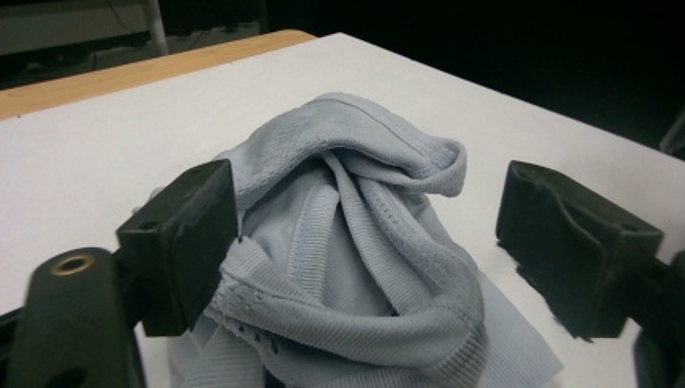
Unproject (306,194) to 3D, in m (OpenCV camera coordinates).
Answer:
(-0.015, 0.000, 0.144)

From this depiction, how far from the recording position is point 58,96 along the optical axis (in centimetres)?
33.3

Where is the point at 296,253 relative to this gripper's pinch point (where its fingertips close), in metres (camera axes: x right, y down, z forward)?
(-0.027, 0.019, 0.015)

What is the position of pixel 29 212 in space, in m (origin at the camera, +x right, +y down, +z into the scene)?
(-0.186, 0.011, 0.207)

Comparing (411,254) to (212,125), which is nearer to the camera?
(411,254)

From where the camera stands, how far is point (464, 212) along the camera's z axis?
0.259 metres

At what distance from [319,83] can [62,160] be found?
248mm

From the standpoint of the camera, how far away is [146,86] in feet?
1.100

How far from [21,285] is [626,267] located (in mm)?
242

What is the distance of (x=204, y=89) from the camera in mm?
348

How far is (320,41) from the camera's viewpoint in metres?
0.499

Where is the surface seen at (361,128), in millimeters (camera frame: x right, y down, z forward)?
(8, -30, 160)

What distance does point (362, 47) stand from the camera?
500 millimetres

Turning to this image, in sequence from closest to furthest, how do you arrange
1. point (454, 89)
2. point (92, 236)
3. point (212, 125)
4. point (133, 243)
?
1. point (133, 243)
2. point (92, 236)
3. point (212, 125)
4. point (454, 89)

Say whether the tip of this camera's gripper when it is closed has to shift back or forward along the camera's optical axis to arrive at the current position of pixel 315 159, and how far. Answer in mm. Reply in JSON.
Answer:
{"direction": "forward", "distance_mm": 46}

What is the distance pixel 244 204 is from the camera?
0.137 meters

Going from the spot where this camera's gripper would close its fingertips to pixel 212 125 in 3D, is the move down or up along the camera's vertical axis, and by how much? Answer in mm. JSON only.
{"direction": "up", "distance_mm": 61}

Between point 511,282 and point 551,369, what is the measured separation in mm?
57

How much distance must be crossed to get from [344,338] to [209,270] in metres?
0.035

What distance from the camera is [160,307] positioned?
0.215 feet

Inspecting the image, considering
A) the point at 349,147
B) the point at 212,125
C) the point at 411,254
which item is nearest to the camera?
the point at 411,254

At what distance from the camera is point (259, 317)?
3.44 inches

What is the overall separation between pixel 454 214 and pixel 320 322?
0.194 metres

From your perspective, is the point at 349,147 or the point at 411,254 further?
the point at 349,147

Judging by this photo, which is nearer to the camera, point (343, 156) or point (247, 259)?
point (247, 259)

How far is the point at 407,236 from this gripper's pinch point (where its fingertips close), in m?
0.024

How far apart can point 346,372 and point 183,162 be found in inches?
8.38
